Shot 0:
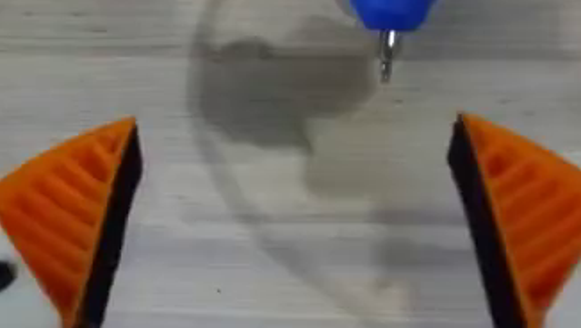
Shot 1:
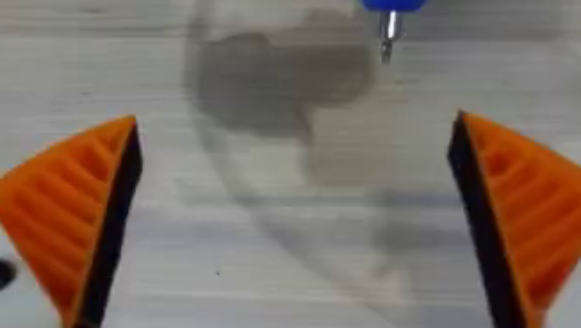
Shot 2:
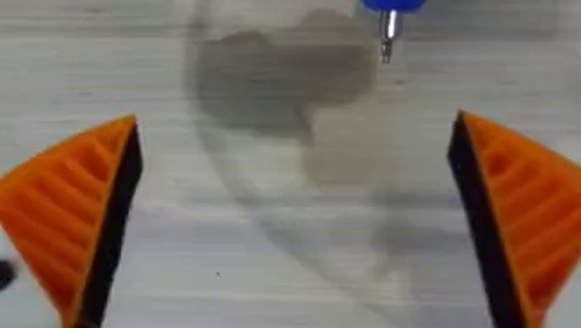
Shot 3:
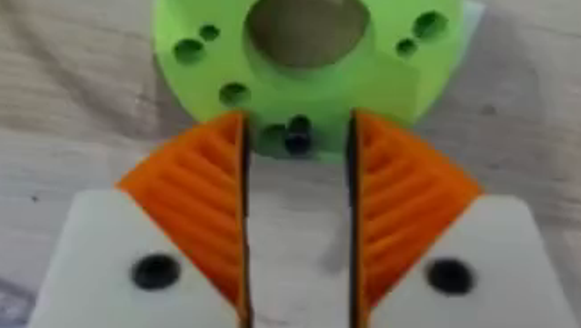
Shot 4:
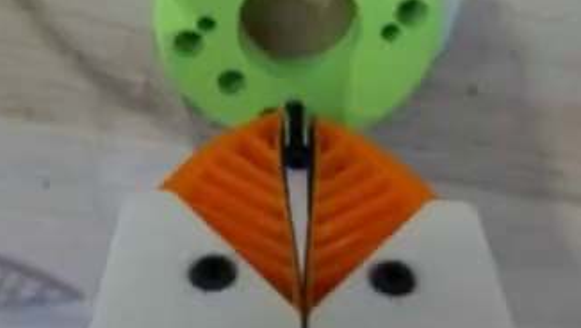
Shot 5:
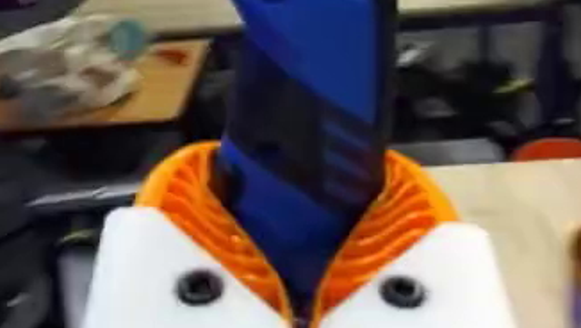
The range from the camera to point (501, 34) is three thousand one hundred fifty-one millimetres.
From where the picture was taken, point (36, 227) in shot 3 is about two hundred fifty-one millimetres away.
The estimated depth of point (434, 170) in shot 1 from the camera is three hundred thirty-nine millimetres.
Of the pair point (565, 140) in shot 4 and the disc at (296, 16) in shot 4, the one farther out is point (565, 140) in shot 4.
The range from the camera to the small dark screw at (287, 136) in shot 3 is two hundred nine millimetres.
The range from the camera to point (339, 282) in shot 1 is three hundred sixty-five millimetres.
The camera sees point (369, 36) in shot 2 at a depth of three hundred eighteen millimetres.
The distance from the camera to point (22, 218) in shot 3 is two hundred forty-nine millimetres.
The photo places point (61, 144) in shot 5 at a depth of one thousand three hundred seventy-six millimetres.
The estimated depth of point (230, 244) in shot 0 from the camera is three hundred sixty-one millimetres.
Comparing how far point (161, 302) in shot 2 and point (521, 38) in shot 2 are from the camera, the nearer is point (521, 38) in shot 2.
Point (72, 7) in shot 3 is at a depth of two hundred millimetres.
